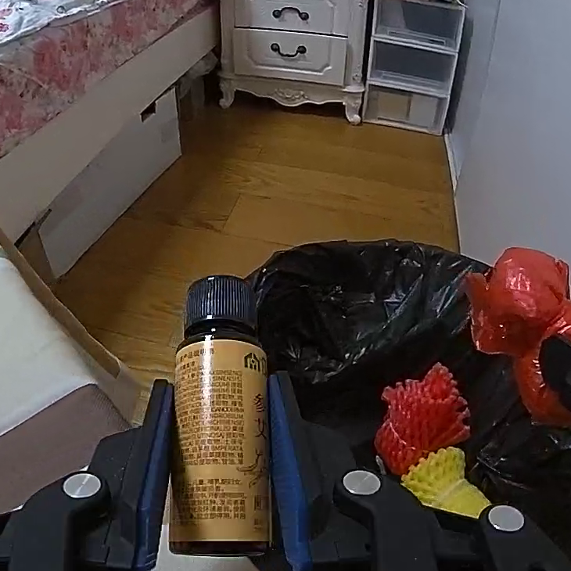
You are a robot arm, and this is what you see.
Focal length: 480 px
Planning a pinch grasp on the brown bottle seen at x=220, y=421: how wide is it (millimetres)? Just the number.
21
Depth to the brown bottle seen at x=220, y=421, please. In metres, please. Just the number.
0.104
